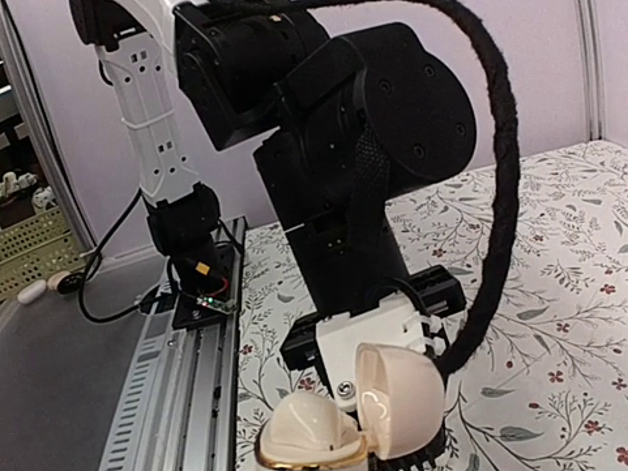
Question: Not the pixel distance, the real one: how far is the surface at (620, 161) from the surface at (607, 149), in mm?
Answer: 67 mm

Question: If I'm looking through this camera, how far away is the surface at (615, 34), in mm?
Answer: 631 mm

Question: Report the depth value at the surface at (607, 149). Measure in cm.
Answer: 68.9 cm

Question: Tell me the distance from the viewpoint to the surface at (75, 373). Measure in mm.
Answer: 476 mm

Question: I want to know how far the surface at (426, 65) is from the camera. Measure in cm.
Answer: 16.9 cm

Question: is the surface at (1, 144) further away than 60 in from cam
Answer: no

